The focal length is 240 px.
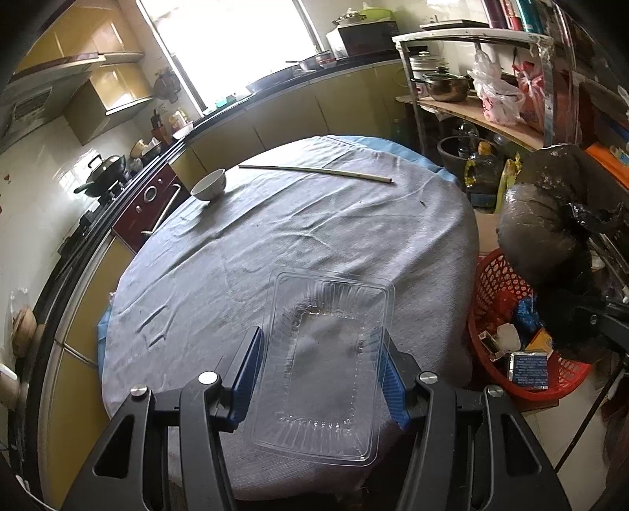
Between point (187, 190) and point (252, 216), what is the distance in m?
0.897

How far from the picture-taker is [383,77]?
110.1 centimetres

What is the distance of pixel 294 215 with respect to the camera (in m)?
0.415

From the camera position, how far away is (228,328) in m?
0.307

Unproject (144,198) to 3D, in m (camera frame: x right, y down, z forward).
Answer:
(-0.690, -0.292, 0.777)

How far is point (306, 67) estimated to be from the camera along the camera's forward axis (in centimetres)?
124.2

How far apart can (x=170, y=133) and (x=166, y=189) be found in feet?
3.227

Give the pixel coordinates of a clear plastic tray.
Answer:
[326,366]

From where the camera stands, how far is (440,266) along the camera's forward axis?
245 mm

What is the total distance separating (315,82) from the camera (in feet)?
3.682

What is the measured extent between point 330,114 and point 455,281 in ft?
4.682

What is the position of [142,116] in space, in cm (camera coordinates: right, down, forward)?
(-145.5, -130.0, 133.3)

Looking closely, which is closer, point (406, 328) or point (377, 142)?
point (406, 328)

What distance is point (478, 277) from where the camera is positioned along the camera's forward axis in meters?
0.273

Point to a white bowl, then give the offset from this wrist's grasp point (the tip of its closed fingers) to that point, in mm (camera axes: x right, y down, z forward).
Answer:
(210, 185), offset (-269, -256, 432)

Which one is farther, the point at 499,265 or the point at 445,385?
the point at 499,265

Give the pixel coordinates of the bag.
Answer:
(550, 232)

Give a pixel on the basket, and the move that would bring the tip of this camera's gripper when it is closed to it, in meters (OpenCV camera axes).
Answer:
(495, 287), offset (0.304, -0.006, 0.189)

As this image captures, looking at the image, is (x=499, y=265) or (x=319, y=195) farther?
(x=319, y=195)

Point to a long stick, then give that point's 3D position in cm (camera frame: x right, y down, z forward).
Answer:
(319, 170), at (1.1, -21.4, 49.0)

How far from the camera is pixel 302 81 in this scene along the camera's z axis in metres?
1.116

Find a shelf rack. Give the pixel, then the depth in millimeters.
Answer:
(472, 106), 565 millimeters

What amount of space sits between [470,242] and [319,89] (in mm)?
1393
